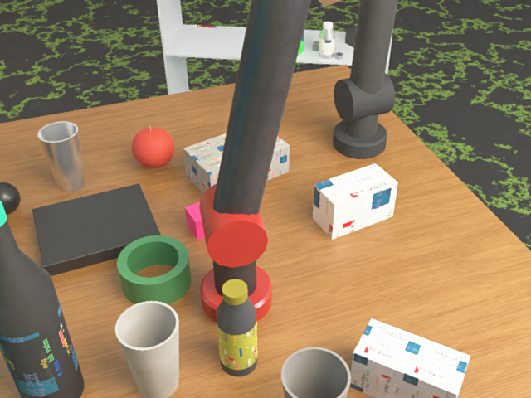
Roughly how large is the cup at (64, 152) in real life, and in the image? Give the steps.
Actual span ~ 12.3 cm
Edge pixels: (55, 123), (77, 190)
Span in the image = sqrt((77 - 55)**2 + (190 - 123)**2) = 71 px
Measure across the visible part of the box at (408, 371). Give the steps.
Actual span ~ 12.5 cm
Edge pixels: (355, 351), (458, 390)
Span in the image = sqrt((458 - 355)**2 + (390 - 351)**2) = 110 px
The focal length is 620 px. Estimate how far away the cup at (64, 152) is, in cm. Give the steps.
Depth = focal length * actual span / span in the image = 620 * 12.3 / 71 = 107.4 cm
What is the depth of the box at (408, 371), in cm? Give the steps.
Depth = focal length * actual span / span in the image = 620 * 12.5 / 110 = 70.5 cm
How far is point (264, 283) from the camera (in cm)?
89.3
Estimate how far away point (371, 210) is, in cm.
102.2
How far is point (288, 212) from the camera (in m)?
1.07
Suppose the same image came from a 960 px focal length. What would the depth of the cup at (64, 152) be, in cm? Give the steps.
Depth = focal length * actual span / span in the image = 960 * 12.3 / 71 = 166.3 cm
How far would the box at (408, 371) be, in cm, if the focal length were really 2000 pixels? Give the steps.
Depth = focal length * actual span / span in the image = 2000 * 12.5 / 110 = 227.3 cm
